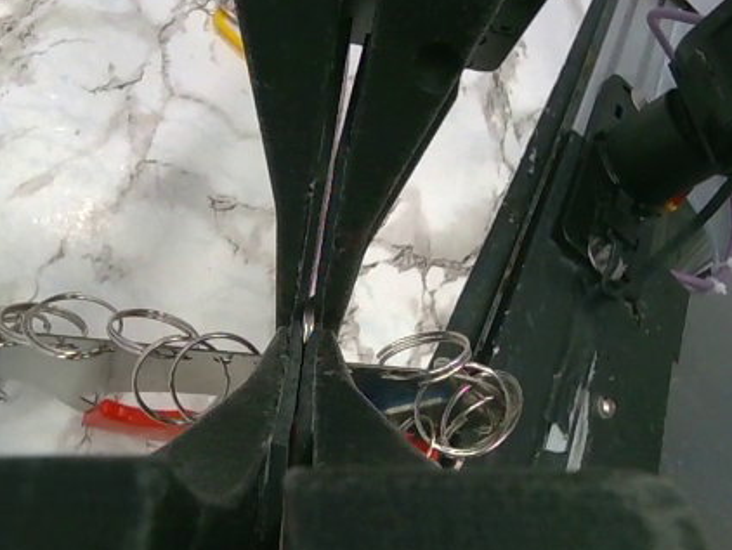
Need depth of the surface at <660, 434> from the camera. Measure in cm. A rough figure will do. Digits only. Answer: 40
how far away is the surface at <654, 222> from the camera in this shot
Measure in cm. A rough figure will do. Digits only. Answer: 48
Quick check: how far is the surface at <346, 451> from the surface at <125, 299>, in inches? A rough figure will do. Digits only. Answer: 8
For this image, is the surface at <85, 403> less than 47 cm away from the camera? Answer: Yes
